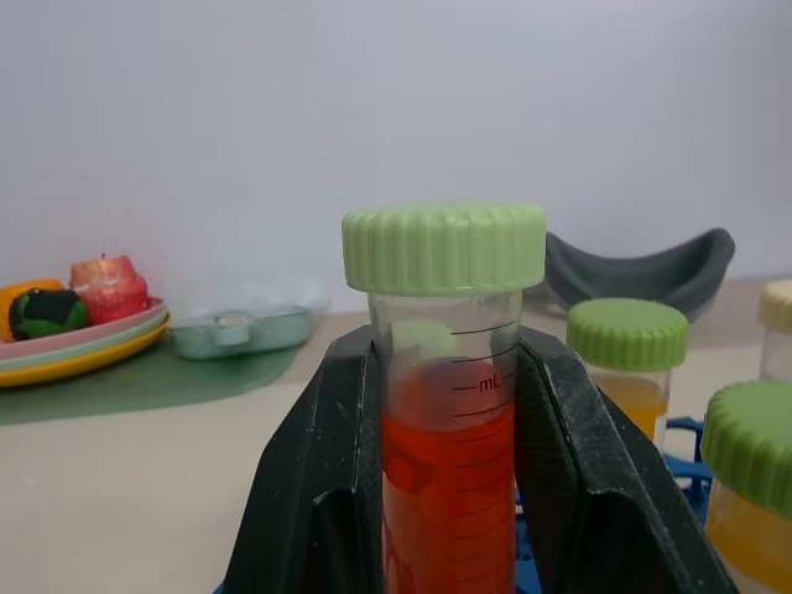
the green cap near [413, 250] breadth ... 0.013 meters
